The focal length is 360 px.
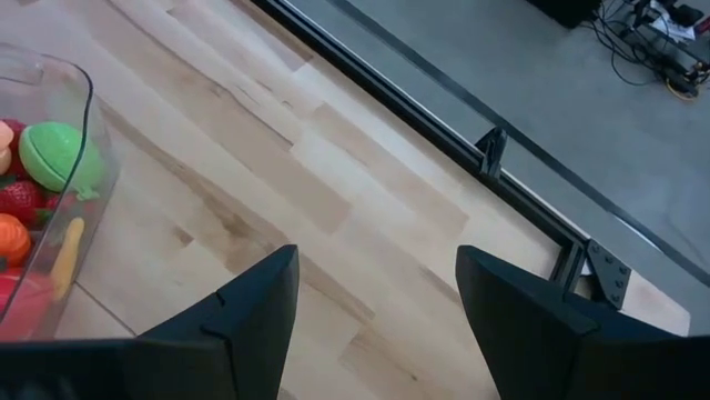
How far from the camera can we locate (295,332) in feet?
1.06

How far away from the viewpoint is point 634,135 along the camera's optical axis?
2.02m

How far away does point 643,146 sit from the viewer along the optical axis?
200.7cm

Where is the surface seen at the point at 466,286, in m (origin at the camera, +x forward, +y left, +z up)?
(0.100, -0.031, -0.025)

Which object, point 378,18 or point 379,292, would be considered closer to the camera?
point 379,292

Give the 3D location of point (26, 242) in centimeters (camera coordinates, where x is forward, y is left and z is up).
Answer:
(26.8, 24.5, -3.4)

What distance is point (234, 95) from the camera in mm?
411

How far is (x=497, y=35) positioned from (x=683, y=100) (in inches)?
52.43

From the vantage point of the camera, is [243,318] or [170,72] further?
[170,72]

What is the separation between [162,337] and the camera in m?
0.06

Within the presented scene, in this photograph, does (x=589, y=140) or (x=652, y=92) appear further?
(x=652, y=92)

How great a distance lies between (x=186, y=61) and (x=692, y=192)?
2.54m

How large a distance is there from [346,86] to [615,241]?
67.82 inches

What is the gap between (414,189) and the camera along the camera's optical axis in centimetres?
42.1

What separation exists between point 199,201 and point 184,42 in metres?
0.20

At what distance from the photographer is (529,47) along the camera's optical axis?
211.7 centimetres

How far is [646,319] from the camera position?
429 millimetres
